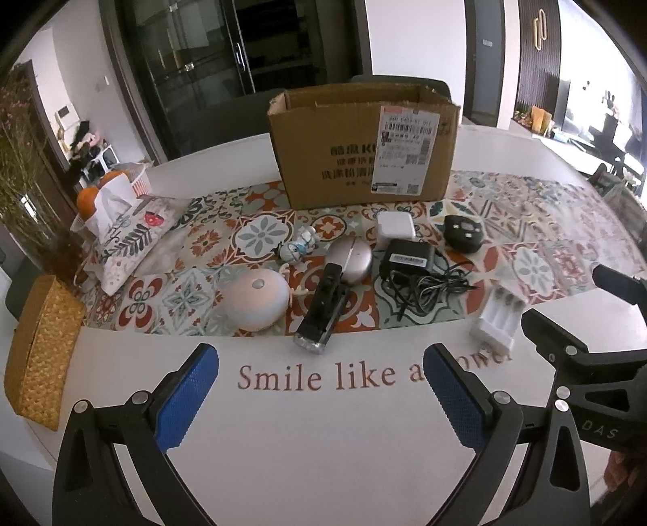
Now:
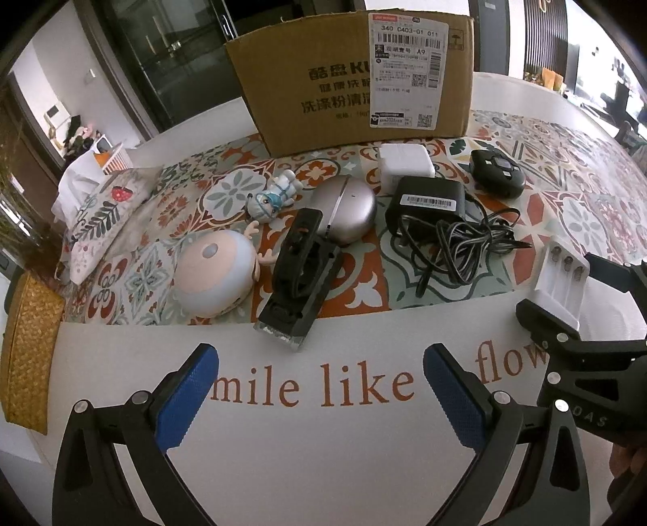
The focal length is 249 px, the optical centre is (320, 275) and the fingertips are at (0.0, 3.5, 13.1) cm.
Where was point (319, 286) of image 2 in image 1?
[336, 312]
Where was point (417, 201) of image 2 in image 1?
[400, 259]
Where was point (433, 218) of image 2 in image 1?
[410, 271]
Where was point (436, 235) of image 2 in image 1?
[409, 284]
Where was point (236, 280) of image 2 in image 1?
[279, 305]
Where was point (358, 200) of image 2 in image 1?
[361, 256]
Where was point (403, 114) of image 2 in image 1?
[397, 184]
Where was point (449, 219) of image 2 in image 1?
[420, 273]
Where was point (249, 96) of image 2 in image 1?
[282, 162]
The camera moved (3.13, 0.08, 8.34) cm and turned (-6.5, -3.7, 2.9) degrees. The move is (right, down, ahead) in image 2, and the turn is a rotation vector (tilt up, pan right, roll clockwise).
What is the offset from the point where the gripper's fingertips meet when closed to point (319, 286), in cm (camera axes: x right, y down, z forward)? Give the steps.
In image 1: (336, 312)
Lens distortion: small
With the camera's turn undone = (336, 312) rotated by (6.5, 3.7, -2.9) degrees = (353, 282)
Parallax in x = 353 - 319 = 34 px
Pixels from centre = 353 - 320 = 33 px
Depth = (focal length * move right - pixels from centre * move ahead) / parallax = (249 * 3.13 - 33 * 8.34) / 34 = (779.37 - 275.22) / 34 = 504.15 / 34 = 14.8 cm
Right of the camera = (x - centre x) * depth / focal length = (319 - 320) * 14.8 / 249 = -0.1 cm
Down from the camera = (y - centre y) * depth / focal length = (286 - 275) * 14.8 / 249 = 0.7 cm
Offset = (right, down, depth) - fingertips = (-0.1, 0.7, 14.8) - (0.0, 3.5, 13.1) = (-0.1, -2.8, 1.7) cm
If I closed now, would that point be between the fingertips? no
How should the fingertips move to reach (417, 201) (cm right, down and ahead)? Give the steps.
In image 1: (400, 259)
Lens distortion: too large to triangulate
Depth by eye: about 15.0 cm
Right of the camera: about 6.4 cm
Down from the camera: about -4.9 cm
Offset = (right, down, depth) - fingertips = (6.4, -4.9, 15.0) - (0.0, 3.5, 13.1) = (6.4, -8.4, 1.9) cm
If I closed now, would that point be between the fingertips? no
